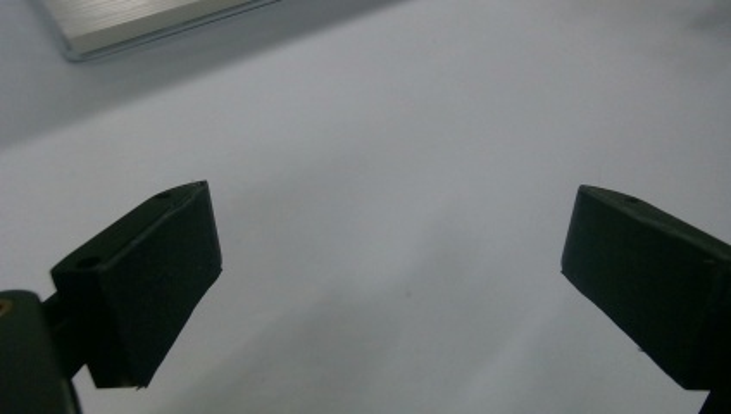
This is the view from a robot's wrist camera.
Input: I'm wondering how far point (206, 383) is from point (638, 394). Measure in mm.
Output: 145
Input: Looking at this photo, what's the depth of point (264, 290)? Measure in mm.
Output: 138
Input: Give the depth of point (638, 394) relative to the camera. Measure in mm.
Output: 127
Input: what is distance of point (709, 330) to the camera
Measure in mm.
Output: 63
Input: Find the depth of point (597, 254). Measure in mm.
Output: 85
